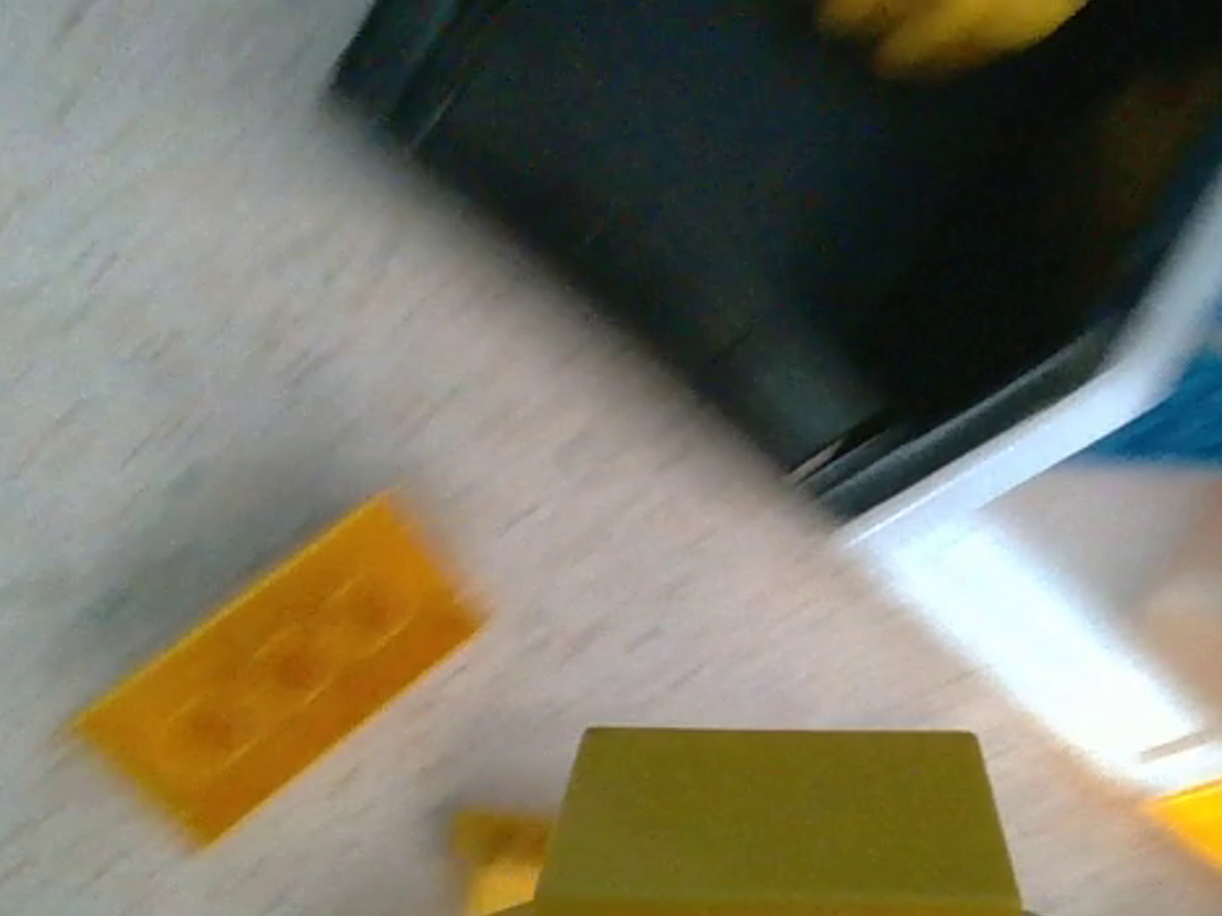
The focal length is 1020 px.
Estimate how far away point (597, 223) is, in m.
0.168
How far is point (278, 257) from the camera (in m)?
0.185
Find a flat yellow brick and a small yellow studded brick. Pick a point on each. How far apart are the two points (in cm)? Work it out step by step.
Flat yellow brick: pixel (278, 660), depth ≈ 17.6 cm
Small yellow studded brick: pixel (791, 862), depth ≈ 6.8 cm
Difference in the image plane ≈ 8.6 cm
Depth difference = 17.6 − 6.8 = 10.8 cm
Straight-line distance = √(difference in the image plane² + depth difference²) = √(8.6² + 10.8²) = 13.8 cm
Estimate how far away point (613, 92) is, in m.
0.204
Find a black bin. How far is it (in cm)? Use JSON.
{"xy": [713, 299], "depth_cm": 17.8}
